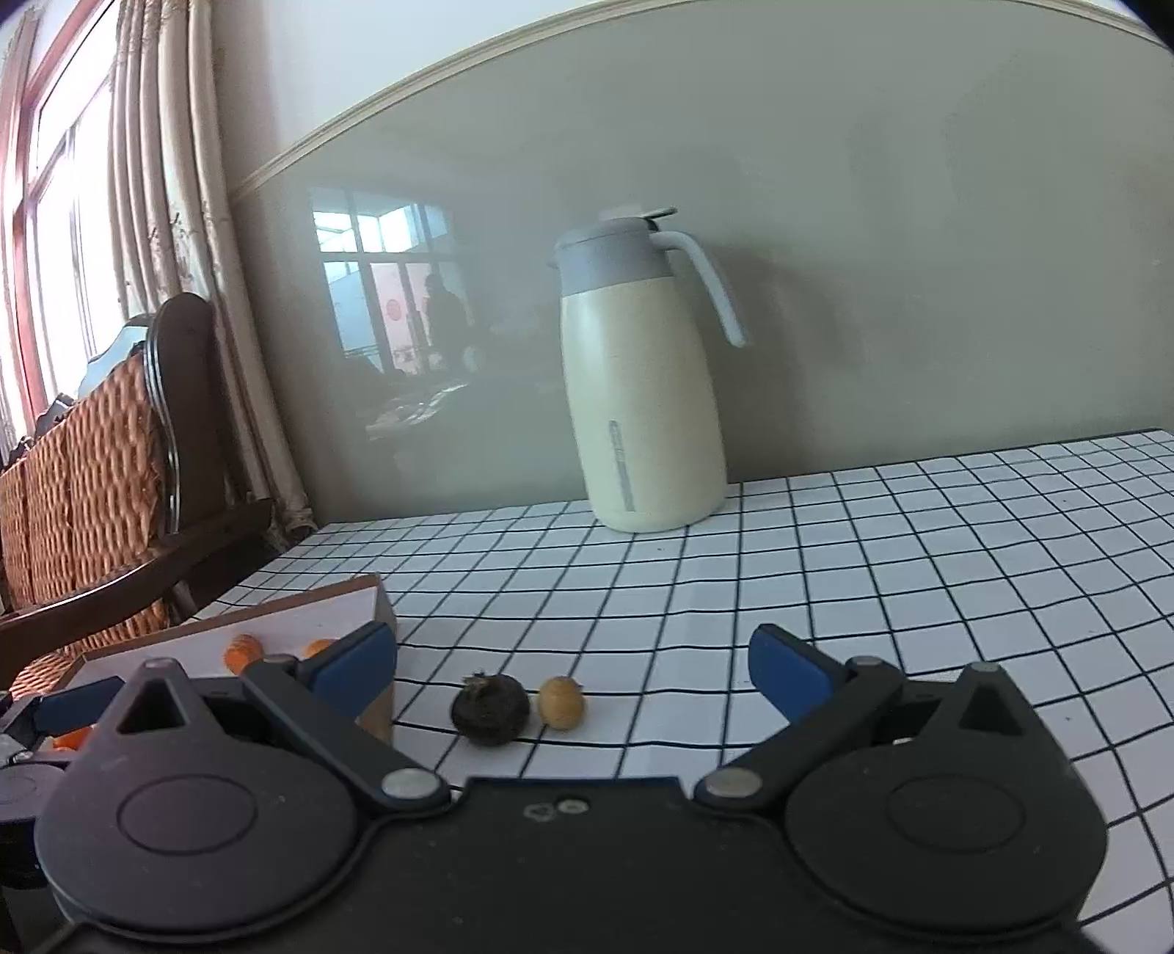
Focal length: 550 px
The box at <332, 610> is where the small yellow-brown round fruit at <560, 697> has to end up. Which way does it move, left or right?
A. left B. right
A

In terms of width, is the small yellow-brown round fruit at <560, 697> smaller than 5 centimeters?
A. Yes B. No
A

Which is it for the small yellow-brown round fruit at <560, 697> to reach the box at <332, 610>: farther from the camera, or closer to it?
A. farther B. closer
A

